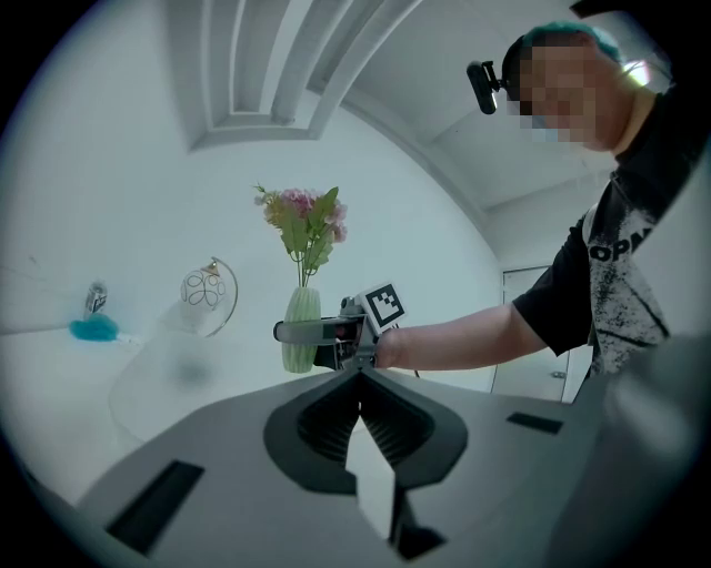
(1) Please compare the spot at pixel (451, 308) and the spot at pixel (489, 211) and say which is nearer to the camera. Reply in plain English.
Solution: In this photo, of the spot at pixel (451, 308) and the spot at pixel (489, 211), the one closer to the camera is the spot at pixel (451, 308).
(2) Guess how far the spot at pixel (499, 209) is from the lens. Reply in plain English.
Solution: Measured from the camera, the spot at pixel (499, 209) is 2.19 metres away.
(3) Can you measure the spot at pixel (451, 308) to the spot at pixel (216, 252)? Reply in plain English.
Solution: Going straight from the spot at pixel (451, 308) to the spot at pixel (216, 252) covers 1.48 metres.
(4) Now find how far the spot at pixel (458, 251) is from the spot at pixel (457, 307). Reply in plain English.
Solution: Measured point to point, the spot at pixel (457, 307) and the spot at pixel (458, 251) are 0.51 metres apart.
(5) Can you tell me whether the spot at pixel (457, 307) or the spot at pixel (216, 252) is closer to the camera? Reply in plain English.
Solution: Of the spot at pixel (457, 307) and the spot at pixel (216, 252), the lower depth value goes to the spot at pixel (216, 252).
